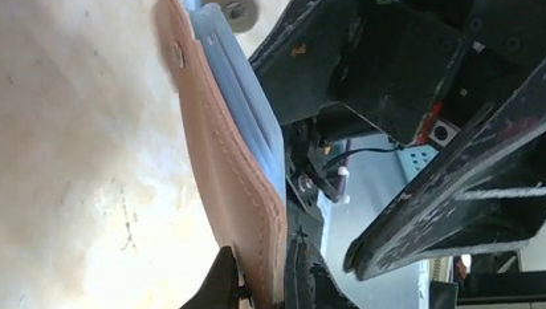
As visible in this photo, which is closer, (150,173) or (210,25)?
(210,25)

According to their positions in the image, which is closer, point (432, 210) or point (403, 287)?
point (432, 210)

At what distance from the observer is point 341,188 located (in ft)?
1.825

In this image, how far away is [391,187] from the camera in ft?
2.613

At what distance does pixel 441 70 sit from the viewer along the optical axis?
21.5 cm

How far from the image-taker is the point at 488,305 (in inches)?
180.93

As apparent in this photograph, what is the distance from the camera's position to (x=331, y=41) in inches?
8.70

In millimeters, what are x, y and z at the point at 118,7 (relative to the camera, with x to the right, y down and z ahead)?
(-76, -72, 287)

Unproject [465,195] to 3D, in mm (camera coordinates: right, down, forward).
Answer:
(58, 12, 170)

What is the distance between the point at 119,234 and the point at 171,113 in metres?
0.082

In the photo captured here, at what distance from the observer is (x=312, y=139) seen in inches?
19.08

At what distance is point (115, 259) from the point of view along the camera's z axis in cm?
25.7

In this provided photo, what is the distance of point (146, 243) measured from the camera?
28.0cm

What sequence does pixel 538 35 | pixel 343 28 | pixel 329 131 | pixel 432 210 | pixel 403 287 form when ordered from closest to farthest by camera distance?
pixel 432 210
pixel 538 35
pixel 343 28
pixel 329 131
pixel 403 287

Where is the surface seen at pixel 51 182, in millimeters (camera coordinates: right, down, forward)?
(-89, 11, 228)

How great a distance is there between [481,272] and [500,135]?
5.365 m

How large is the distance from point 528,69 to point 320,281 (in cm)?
12.0

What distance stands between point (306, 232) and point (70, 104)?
262mm

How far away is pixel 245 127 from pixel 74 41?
0.156m

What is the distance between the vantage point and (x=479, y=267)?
5376mm

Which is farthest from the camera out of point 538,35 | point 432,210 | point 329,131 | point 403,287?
point 403,287

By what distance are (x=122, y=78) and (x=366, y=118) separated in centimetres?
12.1
